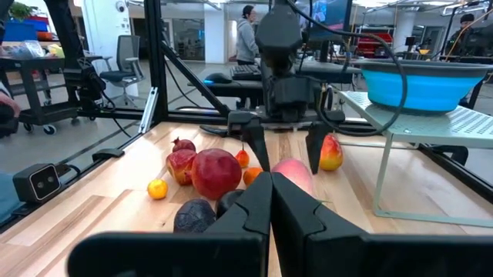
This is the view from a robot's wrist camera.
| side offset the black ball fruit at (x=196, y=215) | 7.0 centimeters left. |
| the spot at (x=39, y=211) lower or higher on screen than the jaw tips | Lower. |
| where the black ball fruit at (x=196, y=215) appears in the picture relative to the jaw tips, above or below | Below. |
